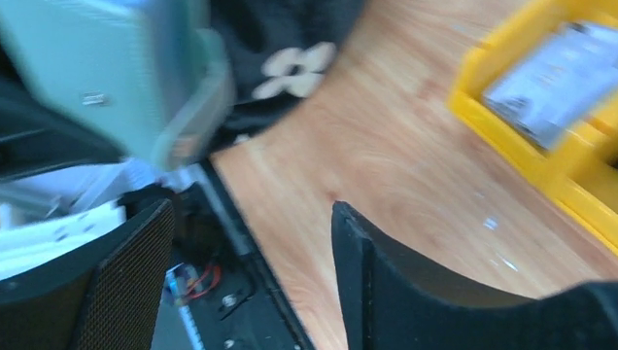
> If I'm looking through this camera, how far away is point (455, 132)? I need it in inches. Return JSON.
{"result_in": 18.2}
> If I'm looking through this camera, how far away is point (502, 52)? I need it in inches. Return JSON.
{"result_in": 16.0}
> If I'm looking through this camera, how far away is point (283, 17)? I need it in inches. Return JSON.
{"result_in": 17.8}
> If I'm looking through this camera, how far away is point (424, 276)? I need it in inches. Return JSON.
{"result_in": 3.3}
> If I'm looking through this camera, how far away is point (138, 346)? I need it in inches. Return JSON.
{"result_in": 4.3}
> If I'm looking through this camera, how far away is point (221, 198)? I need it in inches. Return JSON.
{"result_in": 23.5}
